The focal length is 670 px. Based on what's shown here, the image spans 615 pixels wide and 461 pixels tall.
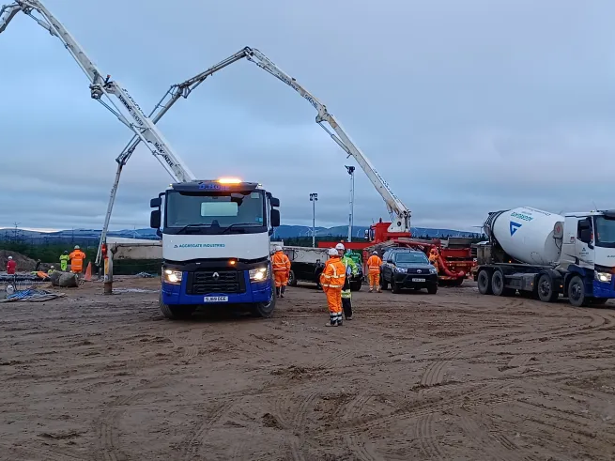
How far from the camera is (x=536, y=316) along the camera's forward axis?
644 inches

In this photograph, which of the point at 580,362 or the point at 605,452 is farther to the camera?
the point at 580,362

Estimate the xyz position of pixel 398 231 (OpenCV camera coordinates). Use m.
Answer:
(4.15, 0.04, 30.22)

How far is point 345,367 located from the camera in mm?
9687

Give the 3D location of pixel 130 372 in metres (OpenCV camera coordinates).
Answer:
(-2.44, 1.98, 9.68)

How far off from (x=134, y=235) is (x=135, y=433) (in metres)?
30.2

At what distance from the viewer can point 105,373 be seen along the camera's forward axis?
9.61 meters

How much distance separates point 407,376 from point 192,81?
22.1m

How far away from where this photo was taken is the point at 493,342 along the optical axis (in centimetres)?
1209

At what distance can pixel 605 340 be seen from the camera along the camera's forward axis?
12340 millimetres

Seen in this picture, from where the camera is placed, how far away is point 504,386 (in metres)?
8.31

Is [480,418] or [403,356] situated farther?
[403,356]

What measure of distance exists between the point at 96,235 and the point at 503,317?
33619mm

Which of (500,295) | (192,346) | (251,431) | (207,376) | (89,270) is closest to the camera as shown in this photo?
(251,431)

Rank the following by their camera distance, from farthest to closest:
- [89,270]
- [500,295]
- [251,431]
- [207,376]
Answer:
1. [89,270]
2. [500,295]
3. [207,376]
4. [251,431]

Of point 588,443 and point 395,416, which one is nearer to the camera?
point 588,443

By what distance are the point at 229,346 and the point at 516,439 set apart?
6.57 m

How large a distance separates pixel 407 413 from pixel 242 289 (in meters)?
7.54

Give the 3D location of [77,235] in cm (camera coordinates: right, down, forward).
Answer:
(-2275, 47, 6988)

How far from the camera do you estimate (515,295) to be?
24.2 metres

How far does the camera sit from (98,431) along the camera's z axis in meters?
6.73

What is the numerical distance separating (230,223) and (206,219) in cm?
51

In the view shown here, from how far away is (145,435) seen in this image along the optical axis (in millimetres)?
6565
